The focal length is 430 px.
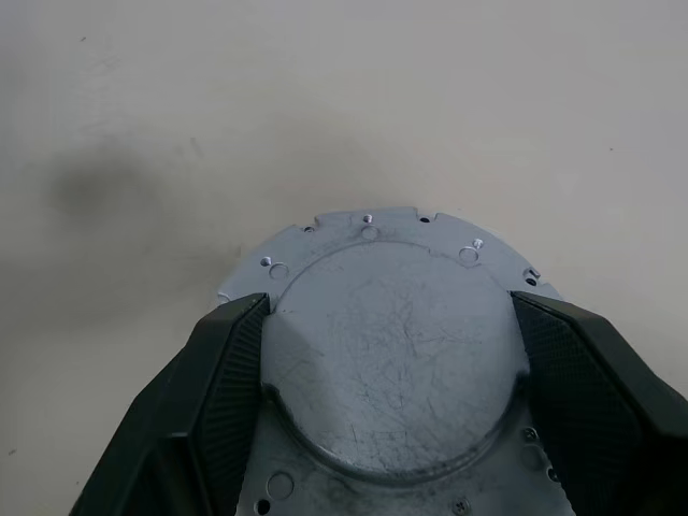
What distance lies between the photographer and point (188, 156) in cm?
17.5

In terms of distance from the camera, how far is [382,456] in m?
0.076

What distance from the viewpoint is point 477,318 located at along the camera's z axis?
0.302 ft

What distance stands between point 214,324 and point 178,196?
0.102m

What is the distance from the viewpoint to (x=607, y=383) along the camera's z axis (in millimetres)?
63

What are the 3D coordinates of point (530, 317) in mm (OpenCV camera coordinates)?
(39, 12, 87)

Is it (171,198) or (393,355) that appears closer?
(393,355)

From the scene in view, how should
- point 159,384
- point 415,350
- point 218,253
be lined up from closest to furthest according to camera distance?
point 159,384
point 415,350
point 218,253

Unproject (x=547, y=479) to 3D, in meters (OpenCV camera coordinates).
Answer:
(0.039, 0.041, 0.078)

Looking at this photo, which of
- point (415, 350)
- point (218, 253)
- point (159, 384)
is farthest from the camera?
point (218, 253)

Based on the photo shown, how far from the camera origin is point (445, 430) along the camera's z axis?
0.260 ft

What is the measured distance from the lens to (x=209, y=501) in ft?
0.204

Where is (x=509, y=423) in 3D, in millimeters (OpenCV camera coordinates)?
(33, 32, 83)

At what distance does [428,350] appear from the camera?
0.288ft

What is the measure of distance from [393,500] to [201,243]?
0.353ft

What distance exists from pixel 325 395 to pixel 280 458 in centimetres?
1.4

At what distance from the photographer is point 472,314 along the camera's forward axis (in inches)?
3.64

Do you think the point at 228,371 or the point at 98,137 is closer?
the point at 228,371

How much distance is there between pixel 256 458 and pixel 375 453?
0.023 meters

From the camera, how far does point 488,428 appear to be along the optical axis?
80 mm

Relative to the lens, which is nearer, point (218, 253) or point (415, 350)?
point (415, 350)

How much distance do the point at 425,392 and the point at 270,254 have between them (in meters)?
0.051

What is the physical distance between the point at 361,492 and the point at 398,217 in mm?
66
